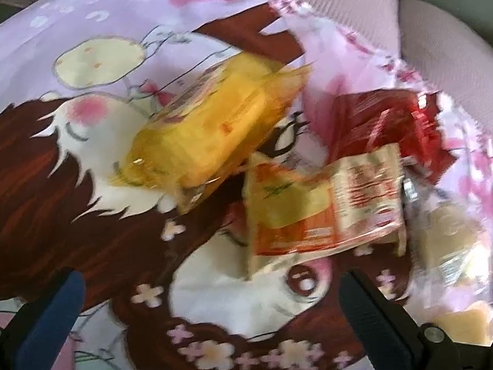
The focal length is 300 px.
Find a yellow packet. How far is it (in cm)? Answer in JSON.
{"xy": [206, 132], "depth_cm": 14.0}
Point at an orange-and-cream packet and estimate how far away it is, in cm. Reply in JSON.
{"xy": [300, 217], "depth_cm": 13.9}
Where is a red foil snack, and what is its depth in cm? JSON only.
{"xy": [374, 119], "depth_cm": 17.2}
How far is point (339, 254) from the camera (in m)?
0.17
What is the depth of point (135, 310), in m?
0.14
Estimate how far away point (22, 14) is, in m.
0.23
